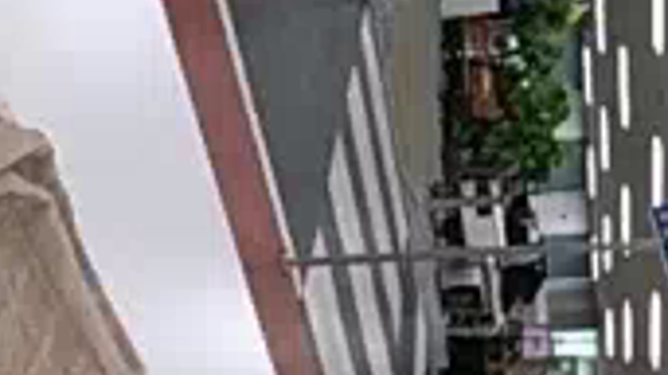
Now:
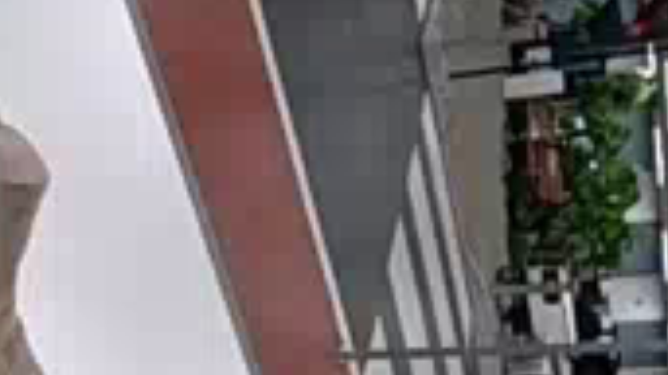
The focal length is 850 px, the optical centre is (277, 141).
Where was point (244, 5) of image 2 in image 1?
out of view
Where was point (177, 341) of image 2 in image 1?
[169, 188]
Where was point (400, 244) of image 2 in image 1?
[340, 158]
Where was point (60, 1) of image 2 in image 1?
out of view
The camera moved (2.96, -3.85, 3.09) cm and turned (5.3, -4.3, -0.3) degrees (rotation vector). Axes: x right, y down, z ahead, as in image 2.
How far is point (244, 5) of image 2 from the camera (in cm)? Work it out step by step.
In image 1: out of view, so can't triangulate
Depth: about 310.6 cm
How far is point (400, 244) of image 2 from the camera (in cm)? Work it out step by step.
In image 1: (340, 158)
Lens distortion: small
Without the rotation = (340, 158) rotated by (-5.3, 4.3, 0.3) degrees = (405, 238)
Disparity in y = 238 - 244 = -6 px, too small to triangulate
Depth: about 513.4 cm
